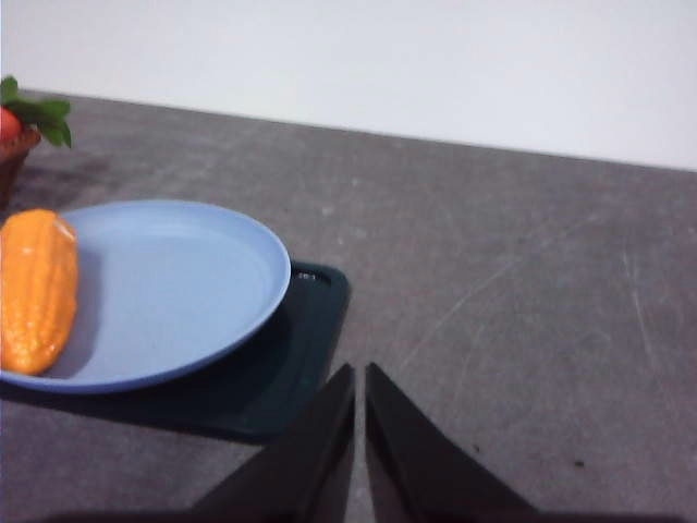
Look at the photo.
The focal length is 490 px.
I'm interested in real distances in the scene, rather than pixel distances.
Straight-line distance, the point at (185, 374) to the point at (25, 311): nine centimetres.
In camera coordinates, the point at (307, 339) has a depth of thirty-one centimetres.
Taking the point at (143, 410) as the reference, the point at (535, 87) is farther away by thirty-nine centimetres.
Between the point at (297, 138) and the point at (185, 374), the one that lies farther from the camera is the point at (297, 138).
